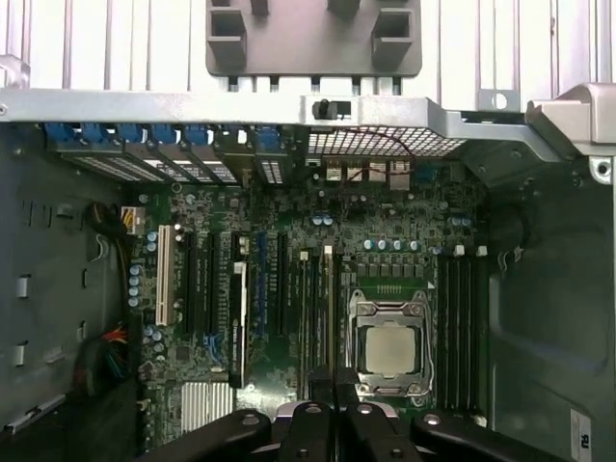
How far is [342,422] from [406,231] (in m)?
0.249

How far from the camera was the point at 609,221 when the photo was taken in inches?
7.98

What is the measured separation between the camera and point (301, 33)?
0.367m

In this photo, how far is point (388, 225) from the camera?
1.136 feet

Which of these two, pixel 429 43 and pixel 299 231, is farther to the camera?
pixel 429 43

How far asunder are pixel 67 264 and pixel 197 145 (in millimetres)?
126

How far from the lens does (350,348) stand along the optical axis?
0.336 metres

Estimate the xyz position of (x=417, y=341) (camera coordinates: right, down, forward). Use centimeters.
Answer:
(9.7, 9.8, 33.5)

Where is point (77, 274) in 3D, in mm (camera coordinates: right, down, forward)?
(-165, 31, 271)

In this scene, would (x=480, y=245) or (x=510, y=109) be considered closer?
(x=510, y=109)

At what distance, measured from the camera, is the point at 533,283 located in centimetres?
28.3

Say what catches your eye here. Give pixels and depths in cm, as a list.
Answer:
- socket [389, 346]: 33.2 cm
- ram [329, 289]: 33.9 cm

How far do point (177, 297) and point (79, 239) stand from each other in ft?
0.316

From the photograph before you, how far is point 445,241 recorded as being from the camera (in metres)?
0.345

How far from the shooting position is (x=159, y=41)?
37.0cm

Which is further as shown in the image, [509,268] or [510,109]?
[509,268]

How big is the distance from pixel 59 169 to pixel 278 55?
0.220 meters

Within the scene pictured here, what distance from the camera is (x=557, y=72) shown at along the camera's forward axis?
1.243 ft
